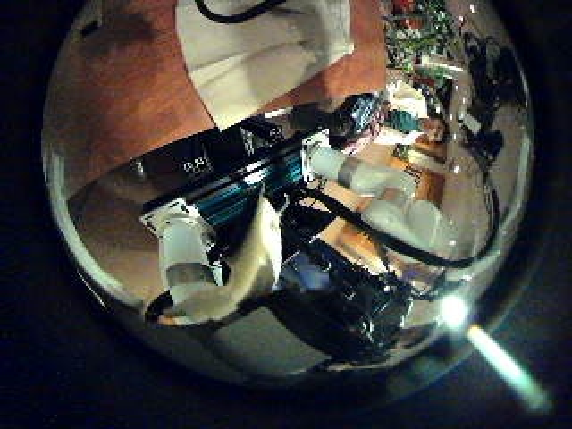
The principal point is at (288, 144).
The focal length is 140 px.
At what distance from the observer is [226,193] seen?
0.297m

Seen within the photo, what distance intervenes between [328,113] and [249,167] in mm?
691

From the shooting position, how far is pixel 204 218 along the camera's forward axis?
0.898 feet

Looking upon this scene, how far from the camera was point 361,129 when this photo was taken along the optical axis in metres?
0.788

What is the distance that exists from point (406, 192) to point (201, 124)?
409mm

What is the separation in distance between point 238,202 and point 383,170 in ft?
1.238

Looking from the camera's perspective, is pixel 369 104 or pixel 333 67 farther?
pixel 369 104

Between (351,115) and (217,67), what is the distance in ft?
2.613

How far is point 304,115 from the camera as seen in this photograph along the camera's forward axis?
0.920 metres

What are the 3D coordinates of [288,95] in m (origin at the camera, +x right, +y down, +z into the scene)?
(0.001, -0.100, 0.265)

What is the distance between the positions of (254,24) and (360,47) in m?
0.396

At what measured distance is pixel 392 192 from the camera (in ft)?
0.765

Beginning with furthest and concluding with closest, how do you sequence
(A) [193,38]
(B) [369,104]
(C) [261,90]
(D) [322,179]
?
(B) [369,104], (D) [322,179], (C) [261,90], (A) [193,38]

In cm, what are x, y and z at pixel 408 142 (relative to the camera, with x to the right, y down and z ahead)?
(98.7, -2.2, 87.2)

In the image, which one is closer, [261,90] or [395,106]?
[261,90]

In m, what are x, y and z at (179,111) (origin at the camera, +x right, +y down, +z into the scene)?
(-0.155, -0.047, 0.157)

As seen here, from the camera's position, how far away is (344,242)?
3.655 metres

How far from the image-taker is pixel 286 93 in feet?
0.856

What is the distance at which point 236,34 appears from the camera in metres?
0.158

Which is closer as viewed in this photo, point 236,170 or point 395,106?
point 236,170

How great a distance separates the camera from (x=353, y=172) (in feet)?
1.062

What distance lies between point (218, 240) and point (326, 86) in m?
0.514

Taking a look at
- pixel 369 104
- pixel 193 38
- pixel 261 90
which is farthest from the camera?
pixel 369 104
